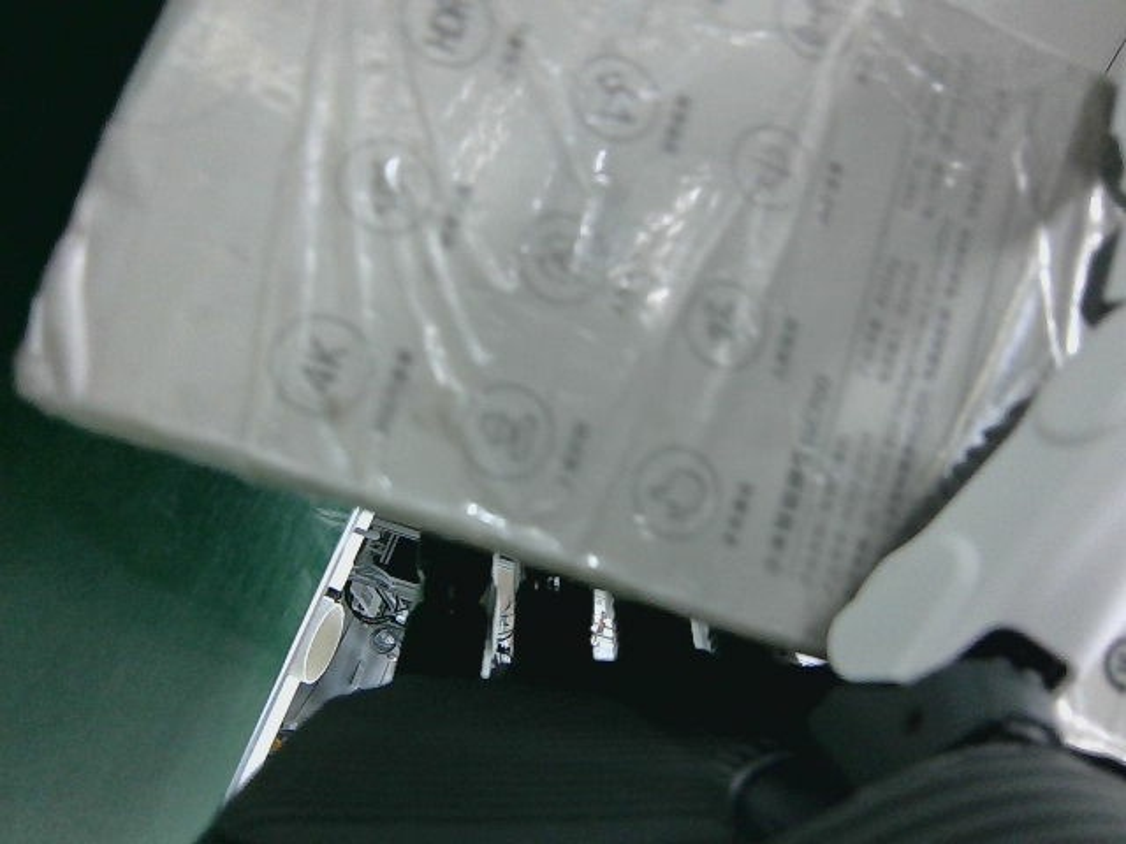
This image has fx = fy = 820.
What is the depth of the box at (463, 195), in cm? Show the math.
Real size: about 10.3 cm
Edges: (126, 89), (1017, 370)
Apparent size = sqrt((1017 - 126)^2 + (370 - 89)^2) = 934 px
Distance from the camera = focal length * real size / apparent size = 820 * 10.3 / 934 = 9.0 cm
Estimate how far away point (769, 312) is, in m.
0.091
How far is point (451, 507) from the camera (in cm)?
8.7
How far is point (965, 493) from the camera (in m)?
0.084
